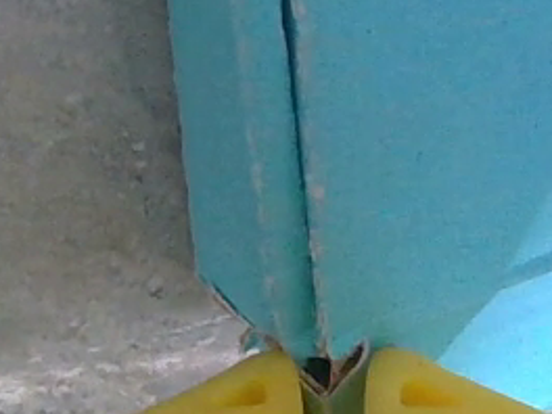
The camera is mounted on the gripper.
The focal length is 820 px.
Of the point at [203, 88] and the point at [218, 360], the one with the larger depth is the point at [218, 360].
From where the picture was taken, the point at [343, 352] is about 3.6 inches away.
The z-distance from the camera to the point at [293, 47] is 3.2 inches.
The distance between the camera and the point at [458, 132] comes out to 3.5 inches.
